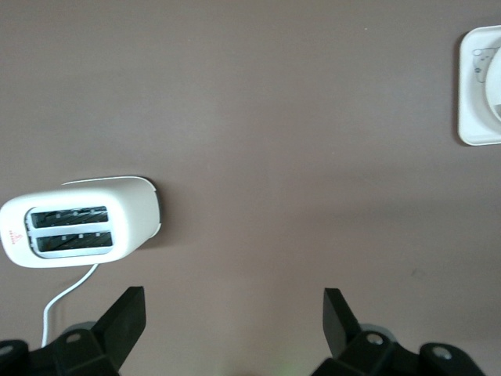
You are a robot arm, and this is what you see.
Give the horizontal offset in the image from the fingertips to the cream toaster at (78, 224).
[A] 0.284 m right
[B] 0.284 m left

[B]

With 0.7 m more along my pointing direction, would I still be short of the cream toaster at (78, 224)?
[A] Yes
[B] No

[B]

